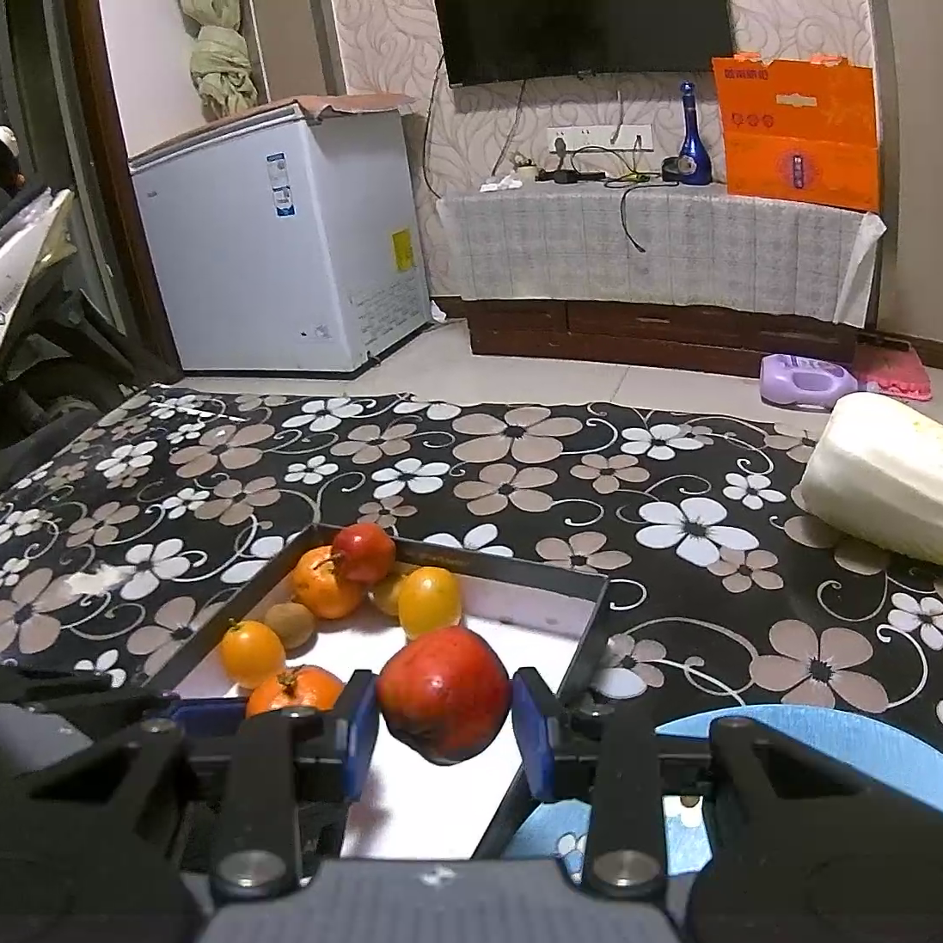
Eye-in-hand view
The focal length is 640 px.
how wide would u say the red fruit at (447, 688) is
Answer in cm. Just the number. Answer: 2.8
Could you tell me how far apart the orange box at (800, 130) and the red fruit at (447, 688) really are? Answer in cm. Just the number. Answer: 166.2
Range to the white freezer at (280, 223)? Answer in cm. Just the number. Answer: 170.4
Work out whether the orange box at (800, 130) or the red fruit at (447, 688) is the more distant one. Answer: orange box
